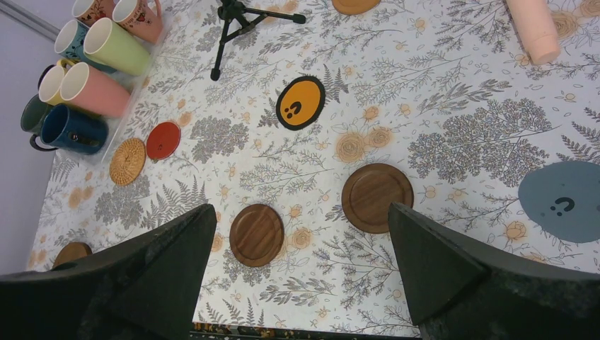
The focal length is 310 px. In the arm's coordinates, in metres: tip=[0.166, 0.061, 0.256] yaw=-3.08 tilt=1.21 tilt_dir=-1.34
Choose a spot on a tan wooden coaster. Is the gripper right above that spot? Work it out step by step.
Tan wooden coaster: at (257, 234)
Spot straight below the gripper: (389, 244)
Error right in the picture ≈ -0.183 m
Error up in the picture ≈ 0.020 m
Picture right, in the arm's axes = (cos(yaw), sin(yaw)) = (cos(-3.08), sin(-3.08)) = (-0.998, -0.062)
Picture up, in the arm's axes = (-sin(yaw), cos(yaw)) = (0.062, -0.998)
Move = error right × picture right + error up × picture up = -0.183 × (-0.998, -0.062) + 0.020 × (0.062, -0.998) = (0.184, -0.009) m
New position = tip + move = (0.166, 0.061) + (0.184, -0.009) = (0.350, 0.052) m
Distance to move = √(0.184² + (-0.009)²) = 0.184 m
Lined up (within 0.02 m)? 0.184 ≥ 0.02, so no
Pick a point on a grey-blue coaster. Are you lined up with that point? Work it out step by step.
Grey-blue coaster: at (559, 189)
Spot straight below the gripper: (389, 244)
Error right in the picture ≈ 0.178 m
Error up in the picture ≈ 0.050 m
Picture right, in the arm's axes = (cos(yaw), sin(yaw)) = (cos(-3.08), sin(-3.08)) = (-0.998, -0.062)
Picture up, in the arm's axes = (-sin(yaw), cos(yaw)) = (0.062, -0.998)
Move = error right × picture right + error up × picture up = 0.178 × (-0.998, -0.062) + 0.050 × (0.062, -0.998) = (-0.175, -0.061) m
New position = tip + move = (0.166, 0.061) + (-0.175, -0.061) = (-0.009, 0.000) m
Distance to move = √((-0.175)² + (-0.061)²) = 0.185 m
Lined up (within 0.02 m)? 0.185 ≥ 0.02, so no
